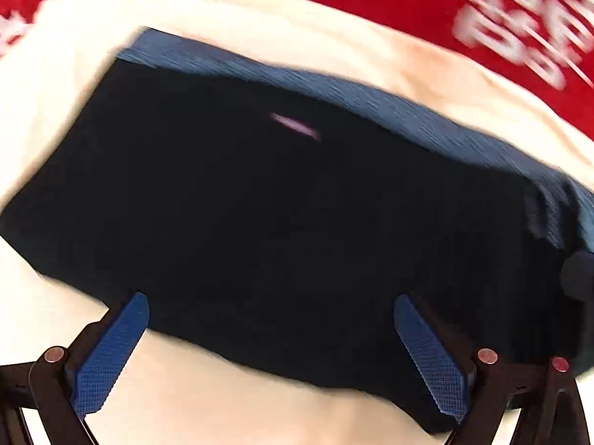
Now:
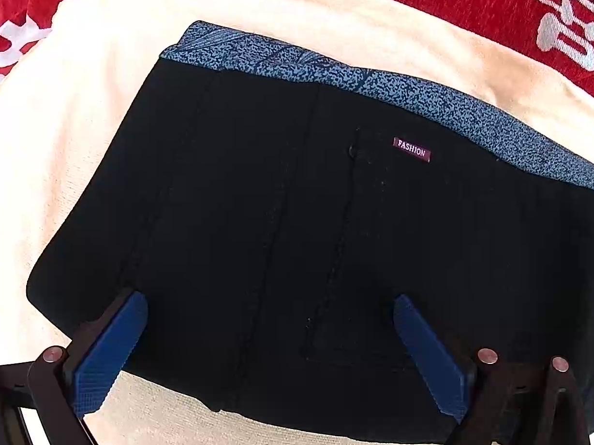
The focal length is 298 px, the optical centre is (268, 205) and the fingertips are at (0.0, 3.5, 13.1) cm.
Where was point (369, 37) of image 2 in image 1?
[296, 38]
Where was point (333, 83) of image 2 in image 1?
[259, 80]
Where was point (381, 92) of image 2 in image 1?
[304, 87]
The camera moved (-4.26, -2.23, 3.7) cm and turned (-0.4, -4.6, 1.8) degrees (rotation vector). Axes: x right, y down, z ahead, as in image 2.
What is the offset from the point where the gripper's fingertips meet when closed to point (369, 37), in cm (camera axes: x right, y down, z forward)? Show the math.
Match in image 1: (296, 38)
Lens distortion: too large to triangulate
Depth ≈ 20.7 cm
Right of the camera ≈ 8.4 cm
Down from the camera ≈ -13.8 cm
From the fingertips = (right, down, depth) - fingertips = (8.4, -13.8, 20.7) - (0.0, 3.5, 13.1) = (8.4, -17.3, 7.6) cm
Between the fingers? no
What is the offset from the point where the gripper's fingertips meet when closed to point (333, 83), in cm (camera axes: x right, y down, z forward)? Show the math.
Match in image 1: (259, 80)
Lens distortion: too large to triangulate
Depth ≈ 18.2 cm
Right of the camera ≈ 4.3 cm
Down from the camera ≈ -8.1 cm
From the fingertips = (right, down, depth) - fingertips = (4.3, -8.1, 18.2) - (0.0, 3.5, 13.1) = (4.3, -11.6, 5.1) cm
Between the fingers? no
